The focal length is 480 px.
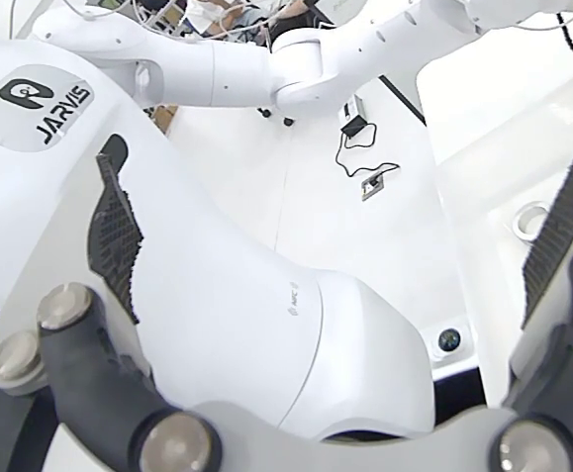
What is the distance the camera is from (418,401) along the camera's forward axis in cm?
57.4

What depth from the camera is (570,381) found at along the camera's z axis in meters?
0.06

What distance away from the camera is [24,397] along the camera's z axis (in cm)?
8.3

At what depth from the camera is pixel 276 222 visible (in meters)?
2.74

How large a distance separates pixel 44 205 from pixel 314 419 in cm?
30.8

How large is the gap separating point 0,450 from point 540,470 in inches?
2.79

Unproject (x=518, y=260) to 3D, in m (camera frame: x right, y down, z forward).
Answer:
(0.246, 0.032, 0.503)

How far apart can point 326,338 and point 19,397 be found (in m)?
0.45

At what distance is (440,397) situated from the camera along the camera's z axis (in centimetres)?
62.9

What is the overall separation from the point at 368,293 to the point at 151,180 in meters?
0.30

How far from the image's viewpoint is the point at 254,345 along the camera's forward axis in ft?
1.55

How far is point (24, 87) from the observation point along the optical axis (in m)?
0.36

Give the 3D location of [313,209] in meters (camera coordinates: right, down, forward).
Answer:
(0.112, -0.133, 2.531)

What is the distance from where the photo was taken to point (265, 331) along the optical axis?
0.48 meters

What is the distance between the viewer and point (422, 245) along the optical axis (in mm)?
1751

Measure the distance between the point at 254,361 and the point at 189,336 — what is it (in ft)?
0.23

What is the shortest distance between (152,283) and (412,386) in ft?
1.07

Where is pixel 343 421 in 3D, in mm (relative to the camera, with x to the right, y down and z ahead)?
(53, 177, 498)
